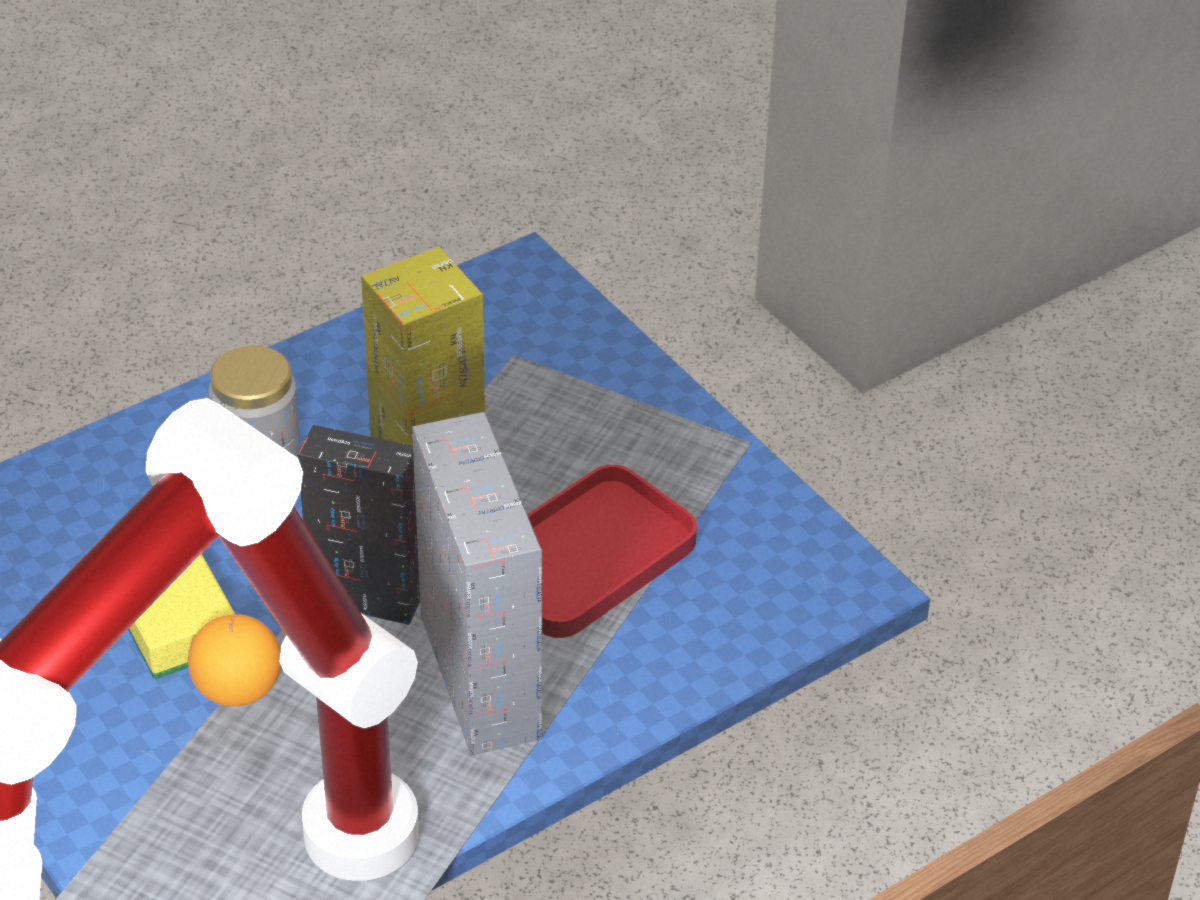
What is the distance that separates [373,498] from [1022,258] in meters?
1.665

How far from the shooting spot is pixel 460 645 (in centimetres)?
200.6

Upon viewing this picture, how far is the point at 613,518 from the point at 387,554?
0.750ft

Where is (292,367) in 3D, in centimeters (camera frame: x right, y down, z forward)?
(-27.5, -7.4, 238.5)

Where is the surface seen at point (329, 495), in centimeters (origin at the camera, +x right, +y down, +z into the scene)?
(-21.1, 3.6, 208.1)

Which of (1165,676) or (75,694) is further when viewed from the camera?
(1165,676)

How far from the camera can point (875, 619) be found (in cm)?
217.6

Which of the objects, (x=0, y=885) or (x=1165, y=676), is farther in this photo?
(x=1165, y=676)

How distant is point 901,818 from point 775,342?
2.659 feet

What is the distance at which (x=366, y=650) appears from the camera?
6.009ft

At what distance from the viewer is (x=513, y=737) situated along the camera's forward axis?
6.771 ft

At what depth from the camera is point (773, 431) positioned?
3.447m

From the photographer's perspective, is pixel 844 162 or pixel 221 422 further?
pixel 844 162

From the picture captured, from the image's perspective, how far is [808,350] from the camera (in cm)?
356.2

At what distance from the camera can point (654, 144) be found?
12.738ft

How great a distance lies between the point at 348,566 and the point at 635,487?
276 millimetres

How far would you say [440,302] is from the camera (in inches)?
84.47
